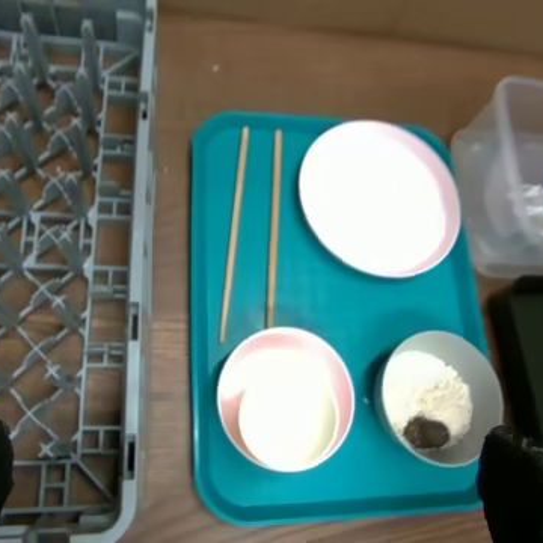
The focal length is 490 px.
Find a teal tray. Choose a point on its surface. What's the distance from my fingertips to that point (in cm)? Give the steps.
Where the fingertips would meet: pixel (242, 446), depth ~ 9.5 cm
Teal tray: pixel (364, 311), depth ~ 50.4 cm
Ahead = object depth - fingertip depth = 50.4 - 9.5 = 40.9 cm
Right of the fingertips ~ 12.1 cm
Down from the fingertips ~ 0.5 cm
Total distance = sqrt(ahead**2 + right**2 + down**2) = sqrt(40.9**2 + 12.1**2 + 0.5**2) = 42.7 cm
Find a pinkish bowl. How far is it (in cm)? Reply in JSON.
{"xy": [243, 371], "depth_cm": 43.7}
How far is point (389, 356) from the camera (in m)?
0.449
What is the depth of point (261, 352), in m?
0.438
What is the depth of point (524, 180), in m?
0.593
